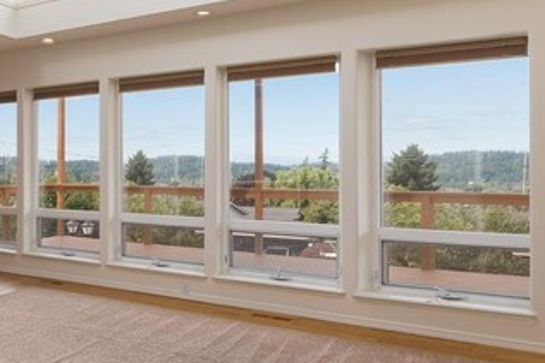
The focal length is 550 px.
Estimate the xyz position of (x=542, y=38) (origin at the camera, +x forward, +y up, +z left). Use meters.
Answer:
(3.91, 0.91, -1.66)

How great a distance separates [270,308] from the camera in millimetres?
4601

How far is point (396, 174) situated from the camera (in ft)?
14.6

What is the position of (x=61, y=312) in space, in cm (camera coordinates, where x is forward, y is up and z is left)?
(419, -105, 169)

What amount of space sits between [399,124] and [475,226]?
894mm

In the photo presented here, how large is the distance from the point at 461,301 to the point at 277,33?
2.42 meters

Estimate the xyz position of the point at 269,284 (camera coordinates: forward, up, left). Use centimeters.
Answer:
(463, -85, 5)

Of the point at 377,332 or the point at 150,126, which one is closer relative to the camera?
the point at 377,332

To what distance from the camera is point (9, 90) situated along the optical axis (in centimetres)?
570

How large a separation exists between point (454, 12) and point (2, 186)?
4837 millimetres

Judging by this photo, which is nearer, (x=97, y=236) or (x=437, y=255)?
(x=437, y=255)

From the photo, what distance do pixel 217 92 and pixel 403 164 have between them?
161 cm

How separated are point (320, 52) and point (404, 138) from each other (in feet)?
2.99

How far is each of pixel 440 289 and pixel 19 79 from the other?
4526 mm

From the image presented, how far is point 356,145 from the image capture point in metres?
4.35

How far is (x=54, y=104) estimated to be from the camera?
5.62m

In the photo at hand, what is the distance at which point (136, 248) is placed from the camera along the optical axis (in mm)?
5277

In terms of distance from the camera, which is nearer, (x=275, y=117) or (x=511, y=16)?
(x=511, y=16)

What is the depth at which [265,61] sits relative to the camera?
464 centimetres

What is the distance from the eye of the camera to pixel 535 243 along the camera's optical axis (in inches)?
156

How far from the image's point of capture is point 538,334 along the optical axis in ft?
13.0
